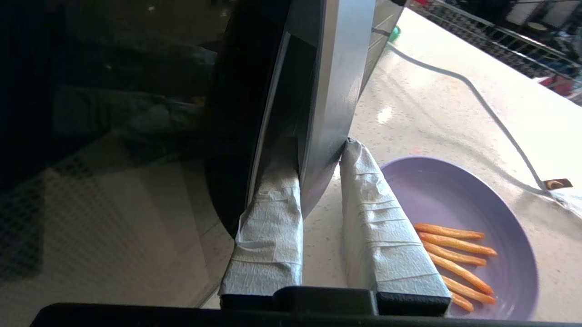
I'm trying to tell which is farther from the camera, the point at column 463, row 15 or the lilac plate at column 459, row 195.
the point at column 463, row 15
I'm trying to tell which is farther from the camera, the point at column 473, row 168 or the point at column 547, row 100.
the point at column 547, row 100
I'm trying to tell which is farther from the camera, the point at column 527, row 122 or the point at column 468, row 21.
the point at column 468, row 21
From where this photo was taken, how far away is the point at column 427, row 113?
approx. 0.420 m
